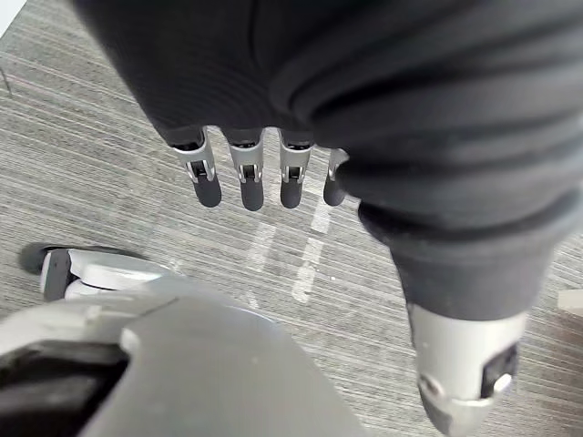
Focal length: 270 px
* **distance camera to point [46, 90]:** 522 mm.
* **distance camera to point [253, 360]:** 89 mm.
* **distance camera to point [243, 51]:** 62 mm.
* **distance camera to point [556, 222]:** 57 mm.
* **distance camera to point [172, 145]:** 125 mm.
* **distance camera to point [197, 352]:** 79 mm.
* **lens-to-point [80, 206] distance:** 510 mm.
